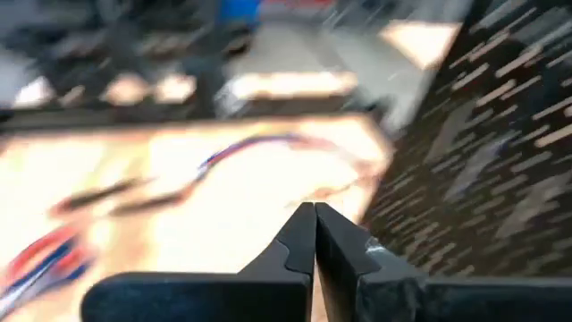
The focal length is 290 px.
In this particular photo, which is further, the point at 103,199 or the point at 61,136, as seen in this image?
the point at 61,136

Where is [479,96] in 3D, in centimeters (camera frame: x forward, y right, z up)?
(22.3, 15.1, 5.2)

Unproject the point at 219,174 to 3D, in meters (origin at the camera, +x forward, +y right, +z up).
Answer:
(0.508, -0.119, -0.021)

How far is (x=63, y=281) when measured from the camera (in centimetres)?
34.6

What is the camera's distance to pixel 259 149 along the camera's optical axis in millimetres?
568

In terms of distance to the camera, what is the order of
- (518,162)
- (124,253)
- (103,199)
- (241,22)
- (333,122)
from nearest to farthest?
(518,162), (241,22), (124,253), (103,199), (333,122)

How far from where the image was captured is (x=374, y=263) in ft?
0.202

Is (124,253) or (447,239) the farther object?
(124,253)

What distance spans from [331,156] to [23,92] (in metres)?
0.646

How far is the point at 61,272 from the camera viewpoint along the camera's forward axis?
35.1cm

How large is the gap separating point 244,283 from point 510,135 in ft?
0.805

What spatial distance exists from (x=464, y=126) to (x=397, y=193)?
0.378 ft

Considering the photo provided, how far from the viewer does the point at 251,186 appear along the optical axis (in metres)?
0.497

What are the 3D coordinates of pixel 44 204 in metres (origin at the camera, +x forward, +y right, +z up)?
(0.420, -0.358, -0.061)

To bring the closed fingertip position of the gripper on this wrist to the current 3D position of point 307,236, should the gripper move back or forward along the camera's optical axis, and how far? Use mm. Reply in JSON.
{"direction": "back", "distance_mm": 34}

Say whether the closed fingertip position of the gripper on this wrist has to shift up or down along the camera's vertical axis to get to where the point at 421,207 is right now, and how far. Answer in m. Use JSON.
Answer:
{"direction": "down", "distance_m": 0.029}

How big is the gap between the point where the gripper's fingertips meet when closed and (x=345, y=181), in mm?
440

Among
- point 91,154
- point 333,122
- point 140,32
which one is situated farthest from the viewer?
point 333,122

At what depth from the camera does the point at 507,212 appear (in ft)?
0.719

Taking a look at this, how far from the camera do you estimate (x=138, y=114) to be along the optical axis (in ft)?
1.877

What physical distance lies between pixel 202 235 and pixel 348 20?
12.483 ft

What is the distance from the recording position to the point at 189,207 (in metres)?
0.449

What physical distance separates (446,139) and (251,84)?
561 mm

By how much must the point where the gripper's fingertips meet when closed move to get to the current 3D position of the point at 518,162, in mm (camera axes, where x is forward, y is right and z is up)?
(97, 157, 19)

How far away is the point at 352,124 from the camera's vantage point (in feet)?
2.213

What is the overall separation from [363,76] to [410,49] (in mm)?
1592
